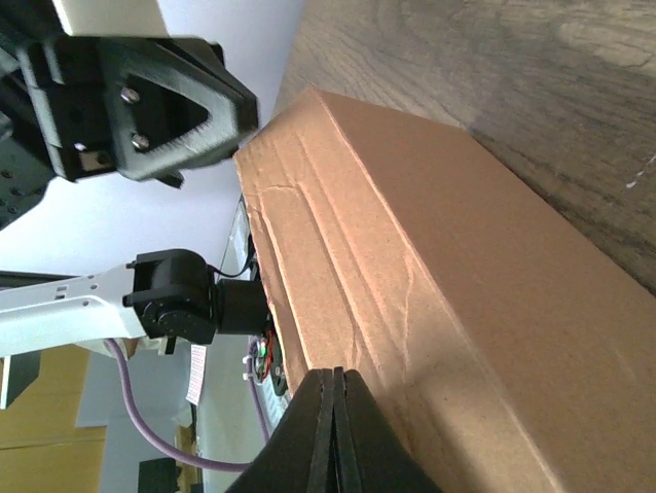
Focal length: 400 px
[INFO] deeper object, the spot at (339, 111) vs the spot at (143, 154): The spot at (143, 154).
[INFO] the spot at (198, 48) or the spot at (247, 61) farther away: The spot at (247, 61).
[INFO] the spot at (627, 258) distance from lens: 144 millimeters.
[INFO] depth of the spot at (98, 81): 186 millimeters.
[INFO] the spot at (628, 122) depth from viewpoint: 148 millimeters.
